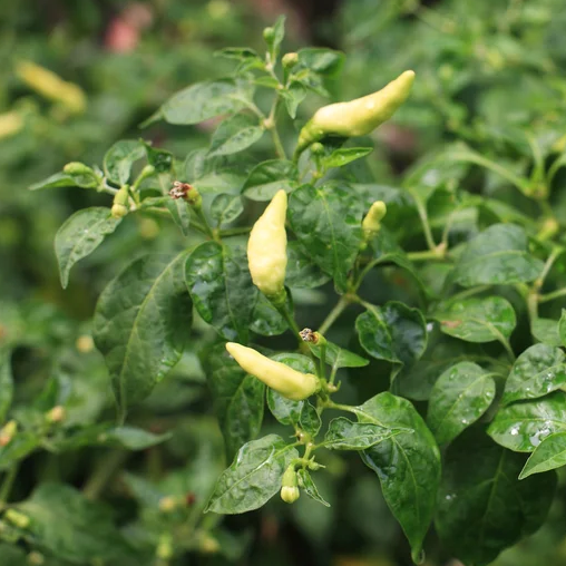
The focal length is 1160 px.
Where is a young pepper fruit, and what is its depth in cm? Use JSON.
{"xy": [358, 113], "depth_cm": 38.7}
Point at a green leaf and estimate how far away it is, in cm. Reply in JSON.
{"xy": [405, 466], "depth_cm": 35.6}
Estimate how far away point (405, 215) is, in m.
0.44
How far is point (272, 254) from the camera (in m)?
0.36
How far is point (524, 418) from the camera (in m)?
0.36
